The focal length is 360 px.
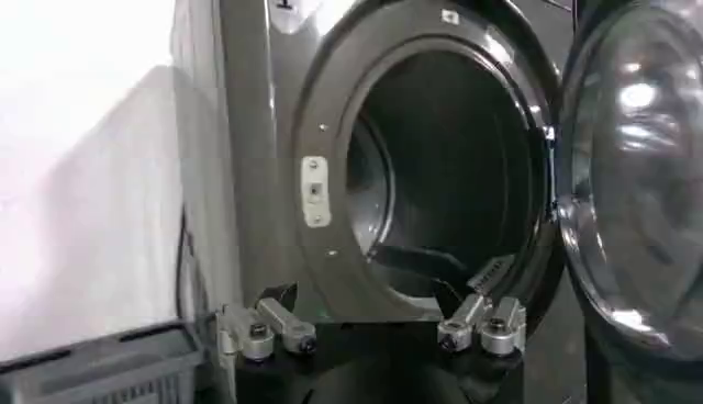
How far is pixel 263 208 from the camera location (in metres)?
0.41

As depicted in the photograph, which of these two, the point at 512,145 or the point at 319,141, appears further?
the point at 512,145

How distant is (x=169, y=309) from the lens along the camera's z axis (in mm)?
934

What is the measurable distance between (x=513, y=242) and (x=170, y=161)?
0.85 m

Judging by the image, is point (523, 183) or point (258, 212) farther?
point (523, 183)

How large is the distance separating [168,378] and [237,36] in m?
0.62

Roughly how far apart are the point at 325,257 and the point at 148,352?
0.61m

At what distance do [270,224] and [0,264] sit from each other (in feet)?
2.42

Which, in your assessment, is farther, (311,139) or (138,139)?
(138,139)

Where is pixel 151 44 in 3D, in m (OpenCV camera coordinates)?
(-0.508, -0.409, 0.906)

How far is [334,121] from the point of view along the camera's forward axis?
0.44m

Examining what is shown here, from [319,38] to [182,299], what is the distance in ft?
2.51

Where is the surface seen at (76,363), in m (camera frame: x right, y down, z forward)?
(-0.574, 0.327, 0.748)

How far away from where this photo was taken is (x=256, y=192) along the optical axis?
0.40 metres

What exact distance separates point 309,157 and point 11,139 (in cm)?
75.4

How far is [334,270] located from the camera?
44.6 cm

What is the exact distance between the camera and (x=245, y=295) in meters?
0.40

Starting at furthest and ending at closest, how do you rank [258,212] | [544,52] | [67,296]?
[67,296] → [544,52] → [258,212]

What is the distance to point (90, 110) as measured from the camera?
84.2 cm

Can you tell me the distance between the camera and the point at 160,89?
0.93m

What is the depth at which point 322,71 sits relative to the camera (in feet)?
1.42

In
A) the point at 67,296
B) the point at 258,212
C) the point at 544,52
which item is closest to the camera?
the point at 258,212

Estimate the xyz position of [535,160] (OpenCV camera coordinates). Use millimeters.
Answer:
(326, -82, 643)
